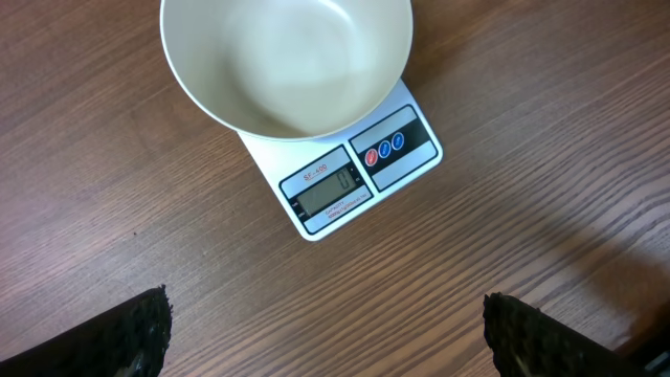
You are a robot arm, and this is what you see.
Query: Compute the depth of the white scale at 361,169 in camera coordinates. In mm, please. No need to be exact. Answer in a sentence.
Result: The camera sees the white scale at 361,169 at a depth of 307 millimetres.
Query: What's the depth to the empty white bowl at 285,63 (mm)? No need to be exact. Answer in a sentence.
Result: The depth of the empty white bowl at 285,63 is 298 millimetres.
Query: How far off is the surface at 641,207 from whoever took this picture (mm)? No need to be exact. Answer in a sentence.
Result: The surface at 641,207 sits 344 millimetres from the camera.
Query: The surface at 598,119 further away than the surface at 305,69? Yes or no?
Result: Yes
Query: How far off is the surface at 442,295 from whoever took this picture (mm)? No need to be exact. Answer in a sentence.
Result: Along the camera's viewing axis, the surface at 442,295 is 324 millimetres out.
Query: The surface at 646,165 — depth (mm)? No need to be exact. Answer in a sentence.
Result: Measured from the camera, the surface at 646,165 is 348 millimetres away.
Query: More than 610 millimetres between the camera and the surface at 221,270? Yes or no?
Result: No
